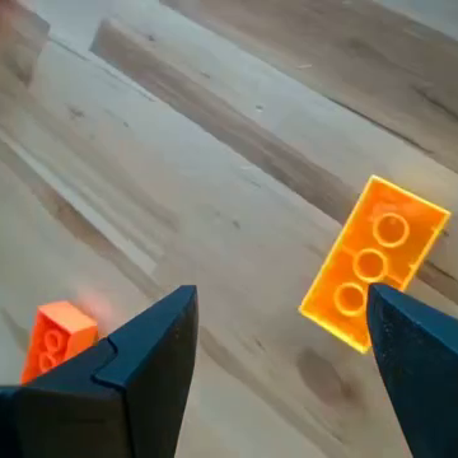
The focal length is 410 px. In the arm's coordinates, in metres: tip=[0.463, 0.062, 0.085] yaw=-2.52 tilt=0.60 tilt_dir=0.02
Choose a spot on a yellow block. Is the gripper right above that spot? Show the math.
Yellow block: at (374, 262)
Where the gripper would land: (353, 273)
Error right in the picture ≈ 0.008 m
Error up in the picture ≈ 0.004 m
Picture right, in the arm's axes = (cos(yaw), sin(yaw)) = (cos(-2.52), sin(-2.52)) = (-0.813, -0.582)
Picture up, in the arm's axes = (-sin(yaw), cos(yaw)) = (0.582, -0.813)
Move = error right * picture right + error up * picture up = 0.008 * (-0.813, -0.582) + 0.004 * (0.582, -0.813) = (-0.004, -0.008) m
Target = tip + move = (0.463, 0.062) + (-0.004, -0.008) = (0.459, 0.054) m
Length of the move = sqrt((-0.004)^2 + (-0.008)^2) = 0.009 m
Lined up (within 0.02 m)? 0.009 < 0.02, so yes
